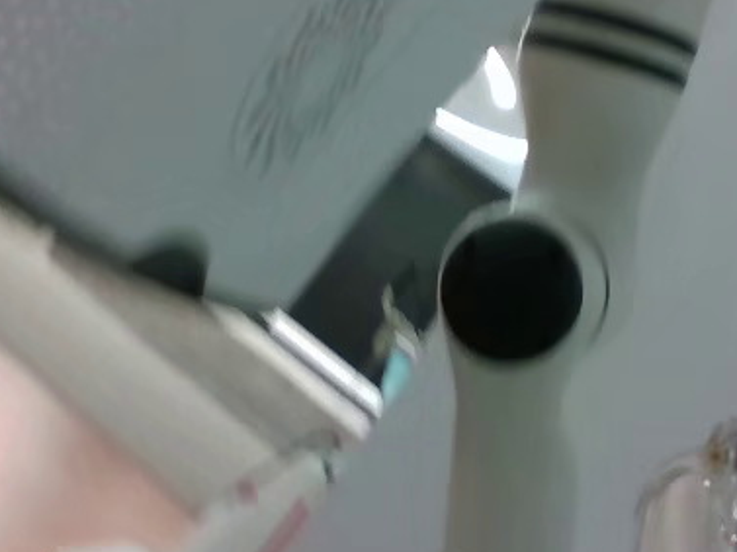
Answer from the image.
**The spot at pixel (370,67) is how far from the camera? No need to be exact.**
about 0.26 meters

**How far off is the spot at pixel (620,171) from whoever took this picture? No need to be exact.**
about 0.48 meters

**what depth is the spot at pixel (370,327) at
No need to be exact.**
about 5.53 meters

